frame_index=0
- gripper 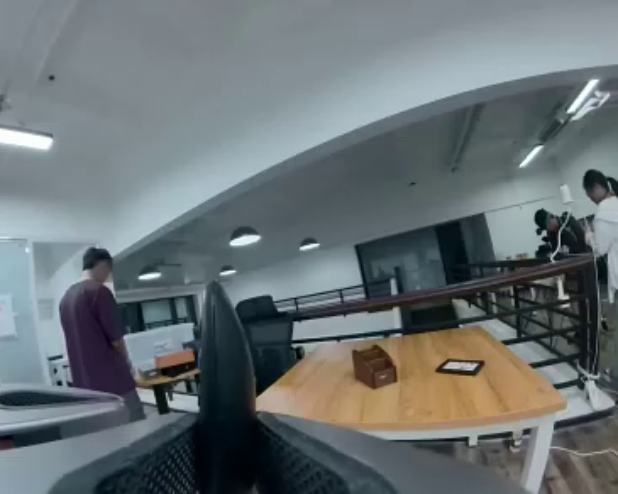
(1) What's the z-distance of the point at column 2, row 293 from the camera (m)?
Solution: 1.46
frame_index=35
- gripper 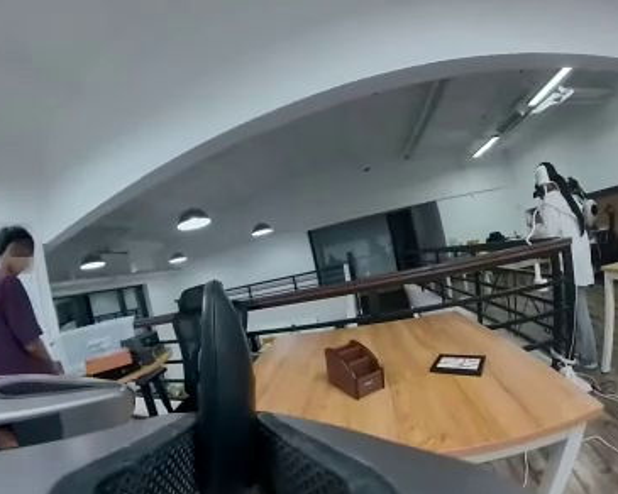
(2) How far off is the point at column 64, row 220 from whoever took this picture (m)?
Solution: 2.04
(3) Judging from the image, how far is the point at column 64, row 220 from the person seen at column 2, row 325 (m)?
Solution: 2.16
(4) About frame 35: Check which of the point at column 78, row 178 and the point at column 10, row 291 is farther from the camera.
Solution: point at column 78, row 178
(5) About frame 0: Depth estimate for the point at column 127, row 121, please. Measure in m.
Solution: 2.55
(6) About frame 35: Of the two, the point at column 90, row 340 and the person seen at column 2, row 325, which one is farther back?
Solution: point at column 90, row 340
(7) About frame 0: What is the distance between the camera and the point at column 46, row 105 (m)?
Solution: 1.76
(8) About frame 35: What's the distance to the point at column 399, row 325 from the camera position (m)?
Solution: 1.34
